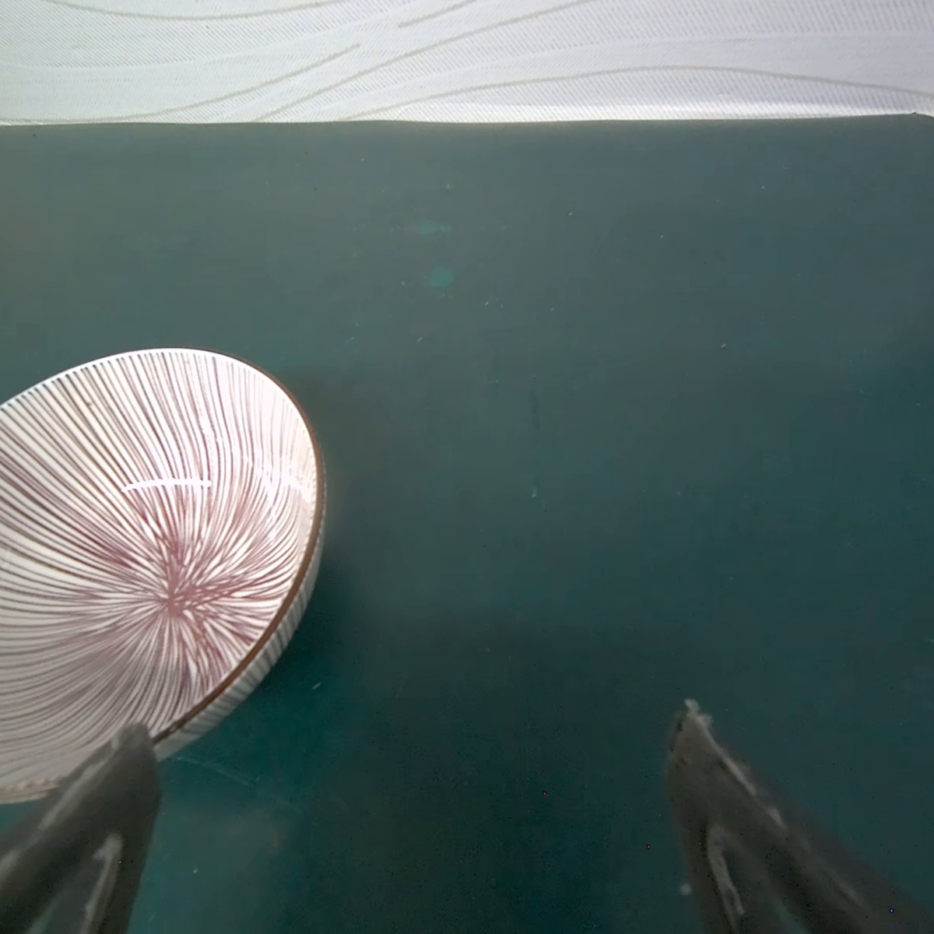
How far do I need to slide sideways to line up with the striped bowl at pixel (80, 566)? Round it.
left 11 cm
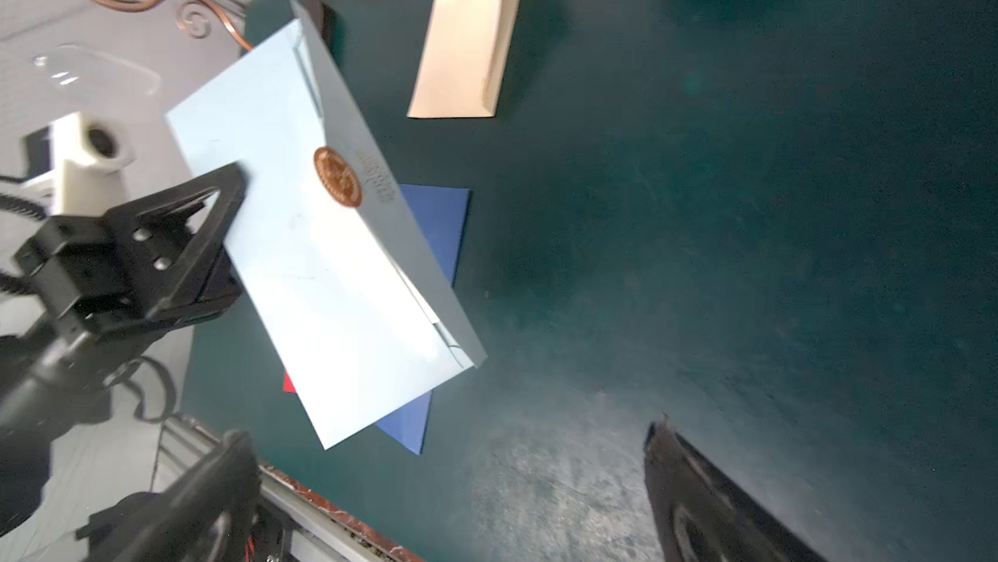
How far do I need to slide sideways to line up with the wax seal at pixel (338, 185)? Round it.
left 5 cm
